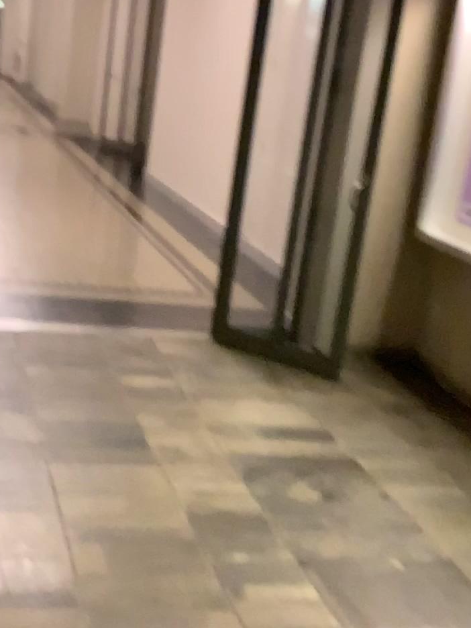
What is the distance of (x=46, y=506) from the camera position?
373 cm

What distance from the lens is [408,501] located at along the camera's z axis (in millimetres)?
4260

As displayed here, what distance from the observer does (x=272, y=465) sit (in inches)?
174

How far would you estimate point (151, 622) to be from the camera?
3089mm

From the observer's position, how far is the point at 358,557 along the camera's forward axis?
372 cm
